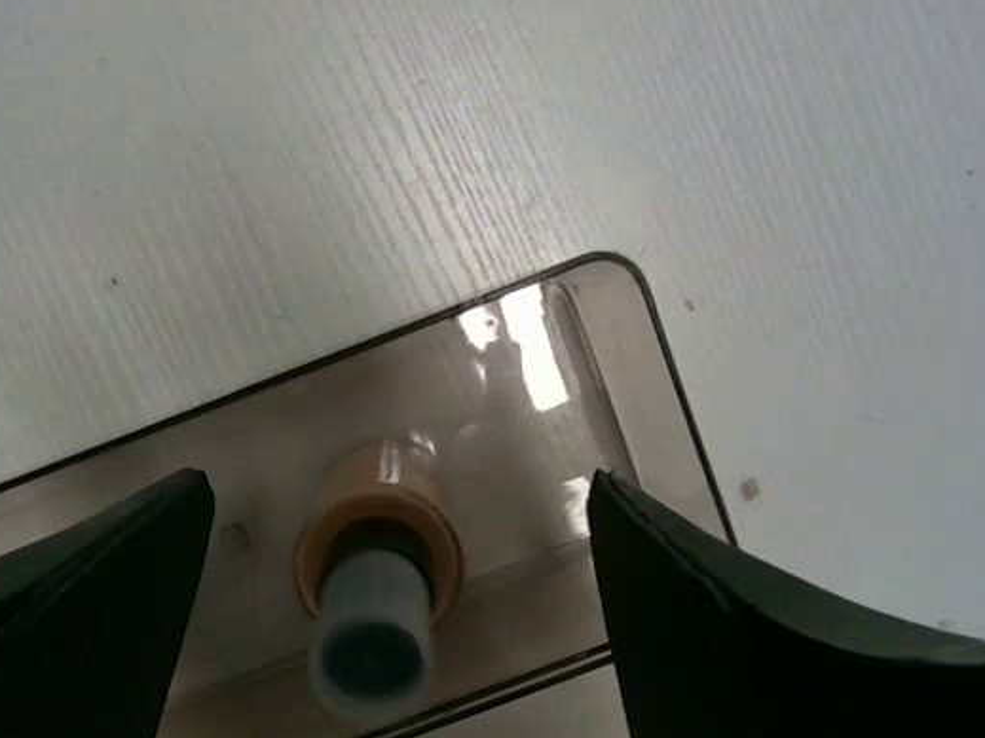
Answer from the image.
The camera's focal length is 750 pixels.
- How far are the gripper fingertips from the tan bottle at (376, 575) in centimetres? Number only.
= 2.6
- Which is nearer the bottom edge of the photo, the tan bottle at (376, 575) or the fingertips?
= the tan bottle at (376, 575)
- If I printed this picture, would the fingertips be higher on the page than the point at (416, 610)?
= yes
